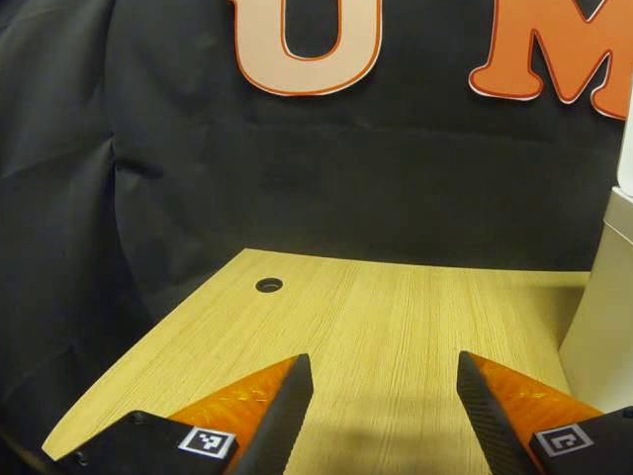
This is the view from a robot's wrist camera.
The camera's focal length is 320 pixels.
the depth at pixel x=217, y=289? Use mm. 605 mm
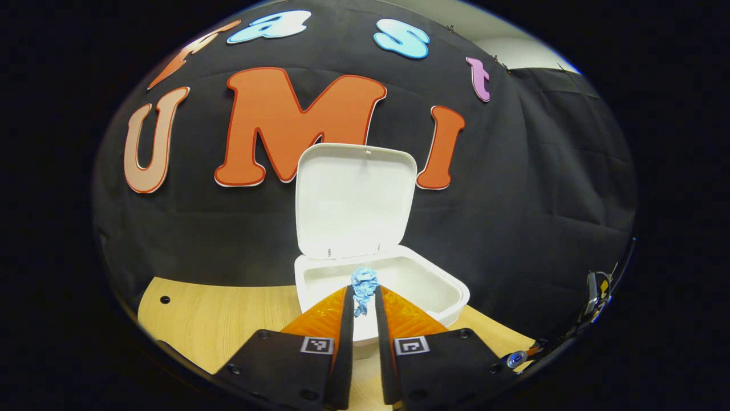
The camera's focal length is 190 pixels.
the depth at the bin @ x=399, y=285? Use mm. 317 mm
